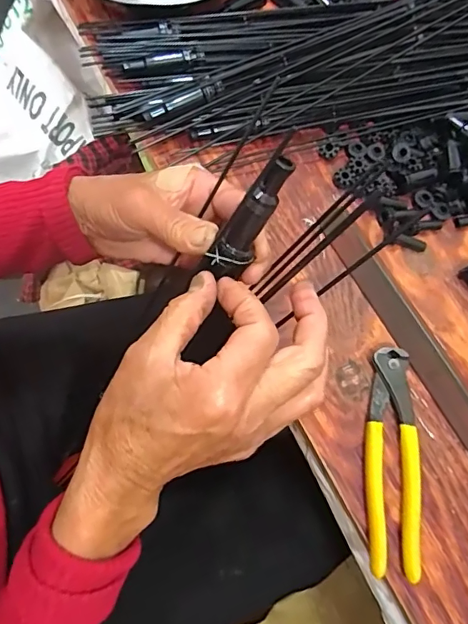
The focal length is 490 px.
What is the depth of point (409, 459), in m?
0.371
